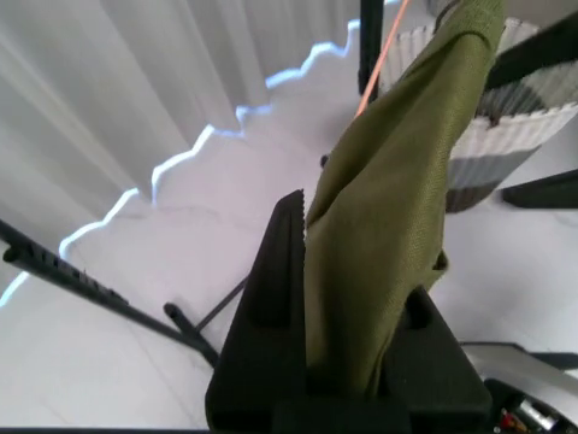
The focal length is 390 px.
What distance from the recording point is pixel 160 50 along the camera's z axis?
1168 millimetres

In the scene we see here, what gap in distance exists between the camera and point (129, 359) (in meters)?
1.155

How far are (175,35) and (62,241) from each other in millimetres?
805

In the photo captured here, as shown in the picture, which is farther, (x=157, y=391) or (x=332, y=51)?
(x=332, y=51)

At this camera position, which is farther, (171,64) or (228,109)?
(228,109)

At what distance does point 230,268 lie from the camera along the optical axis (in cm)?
125.0

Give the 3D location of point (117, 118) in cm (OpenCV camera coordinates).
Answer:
(-53.6, -30.6, 121.3)

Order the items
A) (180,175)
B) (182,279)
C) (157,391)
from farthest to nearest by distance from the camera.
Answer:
1. (180,175)
2. (182,279)
3. (157,391)

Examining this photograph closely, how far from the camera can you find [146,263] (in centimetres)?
130.7

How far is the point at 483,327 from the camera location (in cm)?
105.1

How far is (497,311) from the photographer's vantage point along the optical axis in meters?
1.065

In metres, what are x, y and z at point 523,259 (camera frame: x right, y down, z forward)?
(0.681, 0.125, 1.126)

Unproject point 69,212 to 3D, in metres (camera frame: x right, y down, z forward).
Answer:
(-0.744, -0.014, 1.312)

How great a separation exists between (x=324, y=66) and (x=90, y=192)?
1041mm

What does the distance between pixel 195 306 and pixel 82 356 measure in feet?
1.233

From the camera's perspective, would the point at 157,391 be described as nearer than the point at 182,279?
Yes

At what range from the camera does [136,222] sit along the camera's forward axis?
139.8 cm

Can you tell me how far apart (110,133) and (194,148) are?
14.09 inches

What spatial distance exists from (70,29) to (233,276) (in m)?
0.802

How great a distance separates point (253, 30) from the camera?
4.418 ft

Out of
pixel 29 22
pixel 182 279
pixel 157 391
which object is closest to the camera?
pixel 29 22

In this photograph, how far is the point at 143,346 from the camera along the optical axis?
3.834 ft

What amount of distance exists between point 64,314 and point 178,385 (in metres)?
0.479
